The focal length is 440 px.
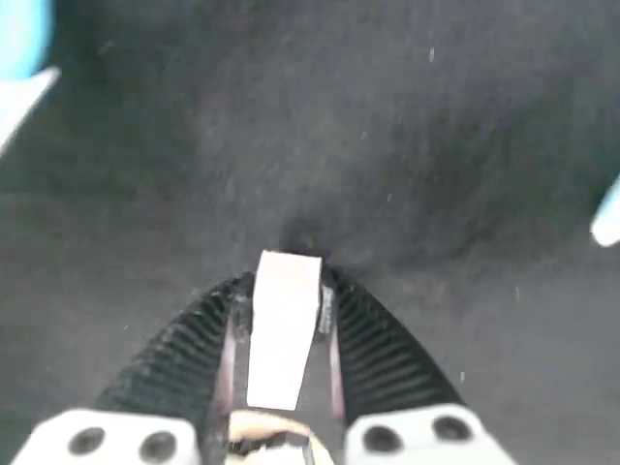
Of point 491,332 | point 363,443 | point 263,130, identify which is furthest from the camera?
point 491,332

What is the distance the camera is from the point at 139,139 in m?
0.112

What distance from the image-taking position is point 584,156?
0.101m

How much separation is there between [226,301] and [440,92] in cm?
7.3

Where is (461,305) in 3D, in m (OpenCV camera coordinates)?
(0.049, 0.024, 0.137)

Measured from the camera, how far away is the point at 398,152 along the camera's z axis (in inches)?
4.15

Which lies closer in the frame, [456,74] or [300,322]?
[456,74]

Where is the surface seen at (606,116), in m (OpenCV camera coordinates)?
(0.065, -0.024, 0.094)

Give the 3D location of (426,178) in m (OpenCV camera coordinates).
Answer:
(0.030, -0.012, 0.109)

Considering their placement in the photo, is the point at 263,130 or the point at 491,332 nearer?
the point at 263,130

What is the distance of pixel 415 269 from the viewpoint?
130 millimetres

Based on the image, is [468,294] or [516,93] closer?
[516,93]

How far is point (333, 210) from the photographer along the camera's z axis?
0.119m

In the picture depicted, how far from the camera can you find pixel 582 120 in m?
0.095

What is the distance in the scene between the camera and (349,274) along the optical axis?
0.135 meters

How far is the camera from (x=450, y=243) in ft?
0.399

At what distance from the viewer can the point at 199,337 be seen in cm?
10.2

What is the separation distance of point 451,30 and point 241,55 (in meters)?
0.043

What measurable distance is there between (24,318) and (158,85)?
0.126 meters

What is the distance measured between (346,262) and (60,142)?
8.5 centimetres

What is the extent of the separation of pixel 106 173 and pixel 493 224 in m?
0.105

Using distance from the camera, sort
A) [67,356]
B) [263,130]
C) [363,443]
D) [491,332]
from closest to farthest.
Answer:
[363,443], [263,130], [491,332], [67,356]

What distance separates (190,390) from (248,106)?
0.208 ft
